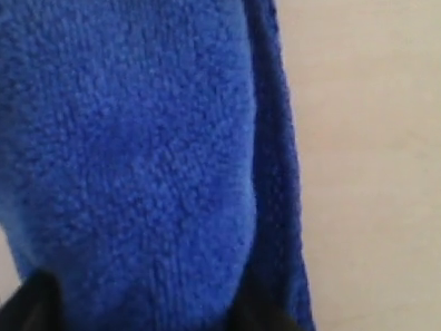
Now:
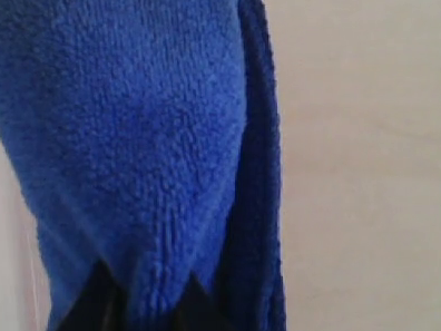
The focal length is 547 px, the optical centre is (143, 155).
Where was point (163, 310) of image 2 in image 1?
on the gripper
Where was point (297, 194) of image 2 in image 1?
[347, 179]
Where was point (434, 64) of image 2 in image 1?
out of view
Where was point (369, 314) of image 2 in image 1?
out of view
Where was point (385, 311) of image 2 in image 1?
out of view
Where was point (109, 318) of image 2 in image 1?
on the gripper
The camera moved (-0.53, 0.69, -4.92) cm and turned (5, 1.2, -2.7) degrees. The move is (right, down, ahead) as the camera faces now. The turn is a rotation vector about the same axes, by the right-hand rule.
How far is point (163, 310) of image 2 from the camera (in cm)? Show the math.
Match in image 1: it moves with the camera, so can't triangulate
Estimated depth ≈ 9.4 cm
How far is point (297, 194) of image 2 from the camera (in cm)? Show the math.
Match in image 1: (347, 179)
Lens distortion: small
With the camera's turn undone = (347, 179) rotated by (-5, -1.2, 2.7) degrees = (333, 236)
Shift in y = 236 − 194 = 42 px
Pixels from centre = 236 − 155 = 81 px
Depth = (focal length × move down − pixels from centre × move ahead) / shift = (547 × 0.69 − 81 × (-4.92)) / 42 = (377.43 − (-398.52)) / 42 = 775.95 / 42 = 18.5 cm
